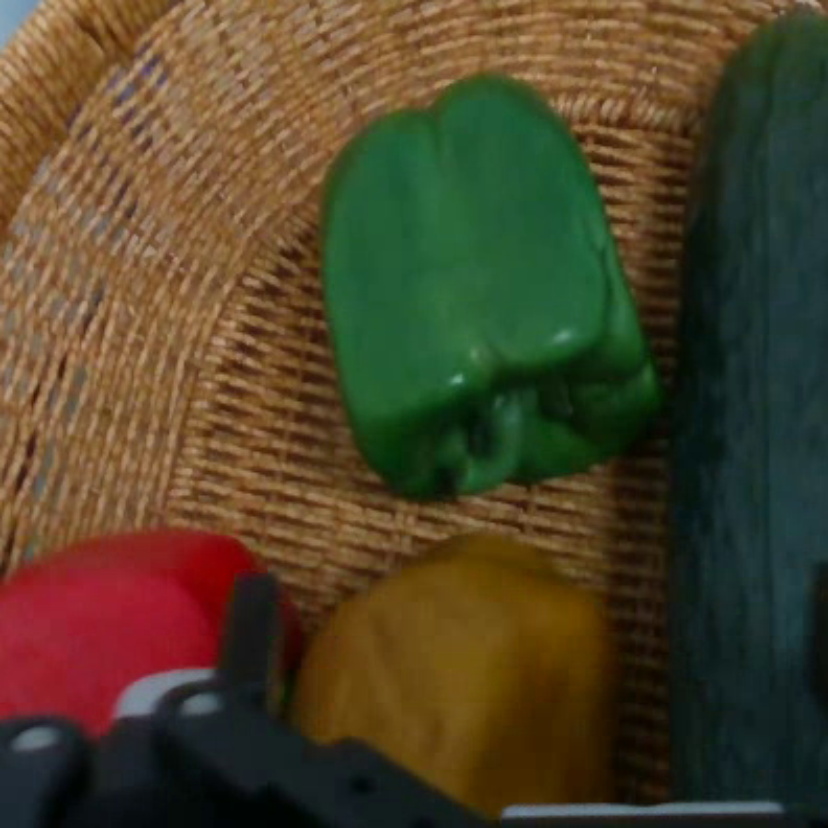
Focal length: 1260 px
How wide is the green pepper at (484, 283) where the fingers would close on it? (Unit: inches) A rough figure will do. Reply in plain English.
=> Edge to edge, the green pepper at (484, 283) spans 2 in.
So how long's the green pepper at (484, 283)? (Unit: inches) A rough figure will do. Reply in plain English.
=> The true length of the green pepper at (484, 283), not its pixel size, is 3 in.
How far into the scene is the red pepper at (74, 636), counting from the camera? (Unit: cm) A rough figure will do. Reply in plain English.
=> The depth of the red pepper at (74, 636) is 24 cm.
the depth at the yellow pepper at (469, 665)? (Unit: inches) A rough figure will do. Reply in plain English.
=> Along the camera's viewing axis, the yellow pepper at (469, 665) is 9 in out.
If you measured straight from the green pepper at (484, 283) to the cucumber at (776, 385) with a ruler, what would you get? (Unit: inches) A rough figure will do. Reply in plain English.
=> The distance from the green pepper at (484, 283) to the cucumber at (776, 385) is 2 in.
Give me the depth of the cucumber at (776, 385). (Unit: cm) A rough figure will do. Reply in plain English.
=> The estimated depth of the cucumber at (776, 385) from the camera is 24 cm.
